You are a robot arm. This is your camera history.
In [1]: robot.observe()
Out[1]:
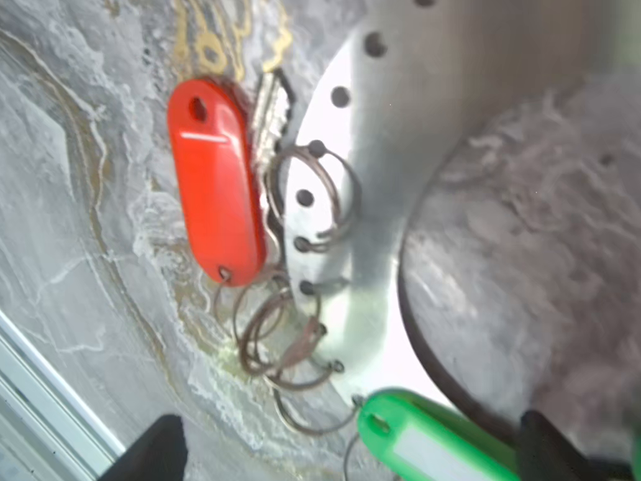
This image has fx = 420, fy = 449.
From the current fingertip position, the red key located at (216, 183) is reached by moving 1 inch left, 2 inches up and 1 inch forward.
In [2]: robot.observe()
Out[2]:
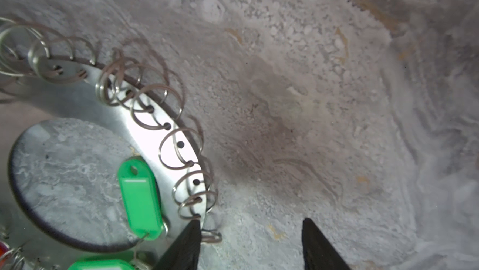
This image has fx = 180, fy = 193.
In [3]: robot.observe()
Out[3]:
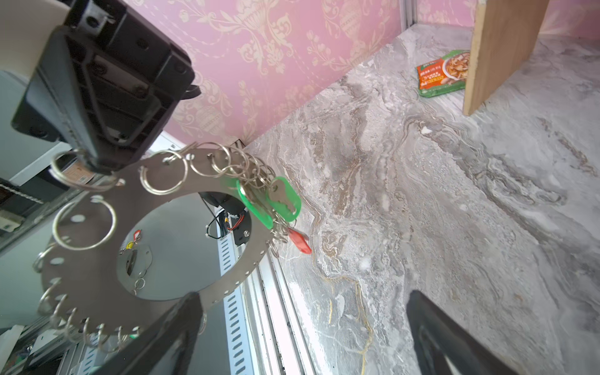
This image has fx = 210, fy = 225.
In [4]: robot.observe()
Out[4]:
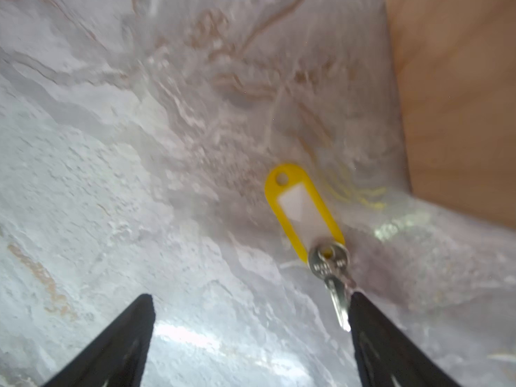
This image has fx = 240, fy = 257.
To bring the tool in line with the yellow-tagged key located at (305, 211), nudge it right.
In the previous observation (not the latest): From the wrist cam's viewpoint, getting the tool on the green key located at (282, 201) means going up.
